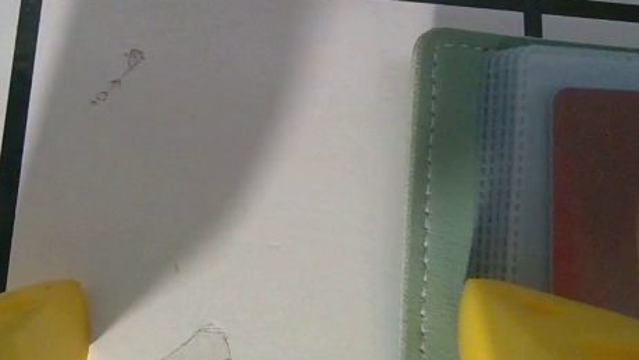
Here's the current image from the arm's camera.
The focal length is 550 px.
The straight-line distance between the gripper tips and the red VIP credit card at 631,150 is 68 millimeters.
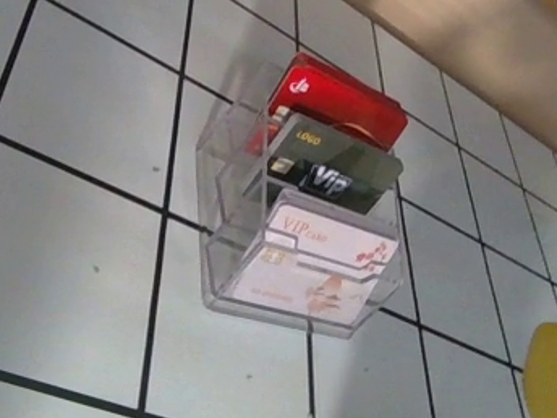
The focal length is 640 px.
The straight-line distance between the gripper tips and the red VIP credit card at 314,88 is 259 millimeters.
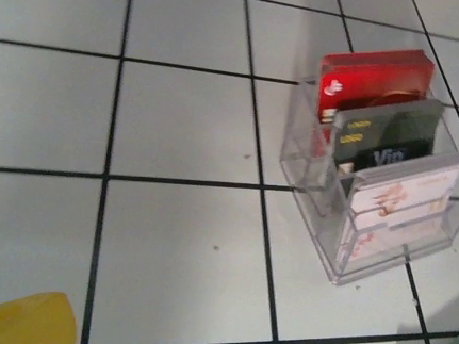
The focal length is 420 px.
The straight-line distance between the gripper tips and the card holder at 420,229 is 213 millimeters.
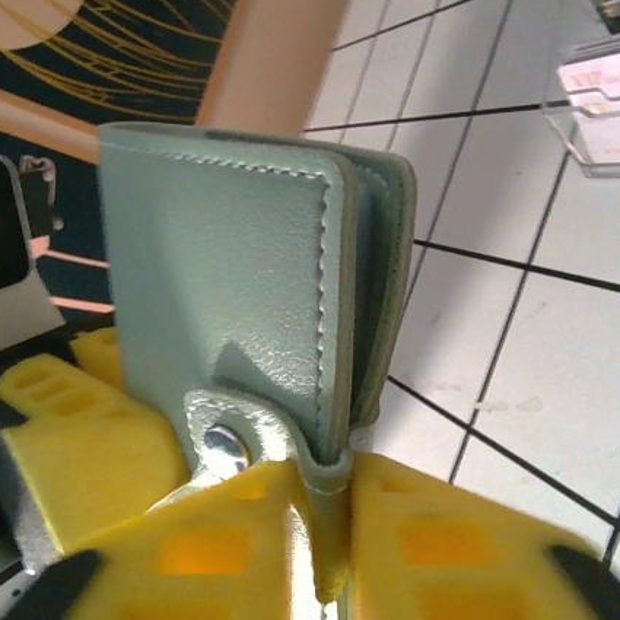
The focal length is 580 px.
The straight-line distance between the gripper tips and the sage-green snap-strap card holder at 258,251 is 40 millimeters.
